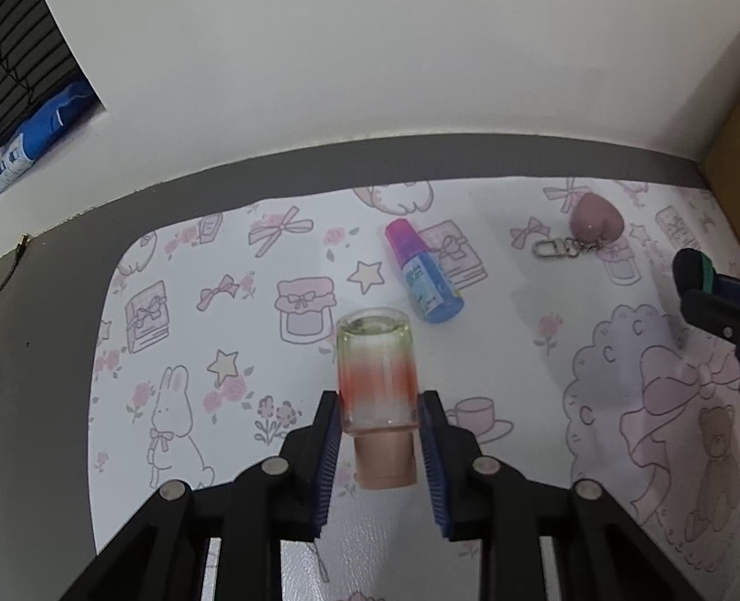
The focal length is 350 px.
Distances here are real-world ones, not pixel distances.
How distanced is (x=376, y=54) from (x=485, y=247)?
129mm

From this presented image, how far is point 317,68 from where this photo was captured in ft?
0.553

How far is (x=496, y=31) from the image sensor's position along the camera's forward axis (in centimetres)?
14.4

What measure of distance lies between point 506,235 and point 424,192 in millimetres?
54

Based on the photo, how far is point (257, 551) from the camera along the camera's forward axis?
0.048m

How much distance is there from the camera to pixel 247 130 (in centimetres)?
20.5

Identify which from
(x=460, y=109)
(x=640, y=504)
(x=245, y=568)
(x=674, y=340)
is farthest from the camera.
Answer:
(x=460, y=109)

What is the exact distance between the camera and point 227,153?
0.221m

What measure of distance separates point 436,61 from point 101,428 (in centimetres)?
29.7

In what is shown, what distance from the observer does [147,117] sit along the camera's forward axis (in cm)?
17.5

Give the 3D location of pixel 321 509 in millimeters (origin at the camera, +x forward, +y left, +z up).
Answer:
(71, 12, -50)

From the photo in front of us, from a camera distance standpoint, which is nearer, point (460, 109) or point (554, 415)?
point (554, 415)

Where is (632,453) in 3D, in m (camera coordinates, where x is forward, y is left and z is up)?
(0.121, -0.129, -0.075)

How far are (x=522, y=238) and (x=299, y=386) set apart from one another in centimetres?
14.0

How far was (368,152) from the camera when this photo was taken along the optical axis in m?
0.214

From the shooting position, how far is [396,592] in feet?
0.357

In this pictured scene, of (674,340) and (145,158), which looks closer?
(674,340)

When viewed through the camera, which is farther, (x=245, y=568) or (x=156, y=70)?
(x=156, y=70)

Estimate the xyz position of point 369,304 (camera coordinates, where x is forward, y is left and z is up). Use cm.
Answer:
(16.8, 0.0, -0.2)

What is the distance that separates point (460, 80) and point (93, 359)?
0.970 ft

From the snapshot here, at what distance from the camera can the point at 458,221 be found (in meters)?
0.184

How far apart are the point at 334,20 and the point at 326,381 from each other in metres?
0.189

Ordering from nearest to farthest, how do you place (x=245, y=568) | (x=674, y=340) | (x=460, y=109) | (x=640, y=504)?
(x=245, y=568)
(x=640, y=504)
(x=674, y=340)
(x=460, y=109)
